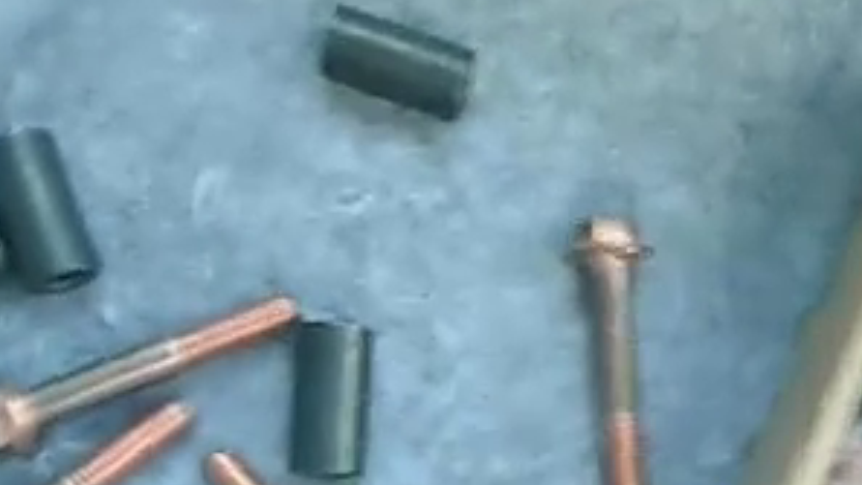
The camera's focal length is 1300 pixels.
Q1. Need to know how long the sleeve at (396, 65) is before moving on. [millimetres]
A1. 35mm

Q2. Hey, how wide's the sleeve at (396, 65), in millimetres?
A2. 18mm

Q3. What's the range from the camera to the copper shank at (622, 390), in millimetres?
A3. 305mm

